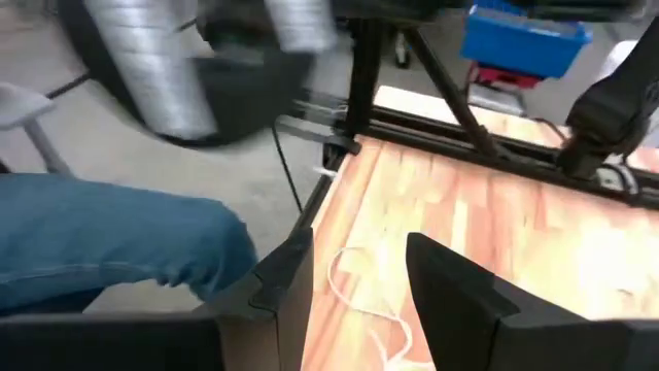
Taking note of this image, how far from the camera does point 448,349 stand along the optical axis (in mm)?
77

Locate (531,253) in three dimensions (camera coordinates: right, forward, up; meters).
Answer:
(0.266, 0.439, -0.087)

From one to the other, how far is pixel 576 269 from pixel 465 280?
46.1 centimetres

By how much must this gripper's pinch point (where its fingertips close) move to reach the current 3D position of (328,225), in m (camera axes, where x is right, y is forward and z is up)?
(-0.013, 0.341, -0.033)

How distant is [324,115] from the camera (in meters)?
0.60

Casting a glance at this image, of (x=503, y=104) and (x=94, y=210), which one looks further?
(x=503, y=104)

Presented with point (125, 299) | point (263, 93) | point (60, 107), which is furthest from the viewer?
point (60, 107)

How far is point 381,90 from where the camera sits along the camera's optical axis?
69.4 cm

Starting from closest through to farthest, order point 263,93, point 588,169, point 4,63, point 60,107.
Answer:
point 263,93 < point 588,169 < point 60,107 < point 4,63

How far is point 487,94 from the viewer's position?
191.7cm

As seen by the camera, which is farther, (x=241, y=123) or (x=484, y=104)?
(x=484, y=104)

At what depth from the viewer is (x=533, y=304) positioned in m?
0.06

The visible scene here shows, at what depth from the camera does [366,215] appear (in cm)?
46.5

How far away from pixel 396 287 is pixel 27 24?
3387 mm

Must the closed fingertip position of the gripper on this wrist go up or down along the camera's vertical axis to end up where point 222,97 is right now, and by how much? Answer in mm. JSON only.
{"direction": "up", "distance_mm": 41}

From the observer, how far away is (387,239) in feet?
1.44

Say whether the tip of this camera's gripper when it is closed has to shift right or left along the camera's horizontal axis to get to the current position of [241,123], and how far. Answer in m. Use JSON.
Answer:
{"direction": "left", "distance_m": 0.034}

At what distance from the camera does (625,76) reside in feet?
1.36

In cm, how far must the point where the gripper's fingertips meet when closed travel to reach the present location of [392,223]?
35.9

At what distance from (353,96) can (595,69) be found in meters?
2.84

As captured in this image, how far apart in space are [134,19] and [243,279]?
0.06m

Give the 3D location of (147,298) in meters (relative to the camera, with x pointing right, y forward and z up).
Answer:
(-0.632, 1.141, -0.384)

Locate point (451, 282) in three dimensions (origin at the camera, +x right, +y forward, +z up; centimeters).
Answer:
(2.7, 7.5, -2.1)

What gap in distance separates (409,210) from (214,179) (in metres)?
1.24

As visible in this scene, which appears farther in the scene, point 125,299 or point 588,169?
point 125,299

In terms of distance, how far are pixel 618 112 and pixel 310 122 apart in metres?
0.45

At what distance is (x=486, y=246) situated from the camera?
0.44 metres
